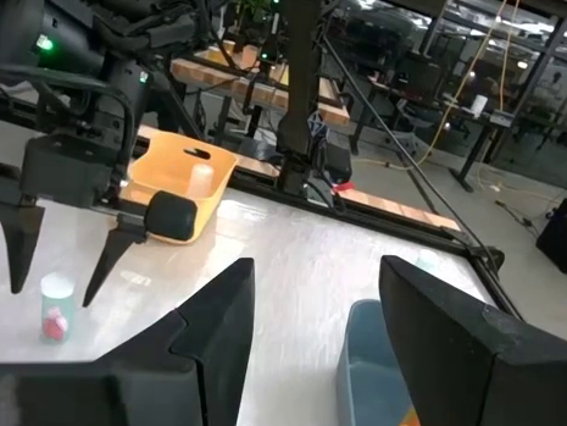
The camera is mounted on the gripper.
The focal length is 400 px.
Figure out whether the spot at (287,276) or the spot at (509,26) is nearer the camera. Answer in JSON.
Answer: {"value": "spot at (287,276)"}
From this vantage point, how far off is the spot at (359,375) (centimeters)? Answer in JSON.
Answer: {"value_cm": 40.7}
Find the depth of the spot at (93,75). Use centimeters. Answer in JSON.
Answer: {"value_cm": 29.4}
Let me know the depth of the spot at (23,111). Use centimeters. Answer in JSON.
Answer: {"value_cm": 71.5}
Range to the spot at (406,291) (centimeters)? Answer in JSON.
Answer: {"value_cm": 8.8}
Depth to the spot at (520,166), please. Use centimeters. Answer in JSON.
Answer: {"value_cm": 459.5}
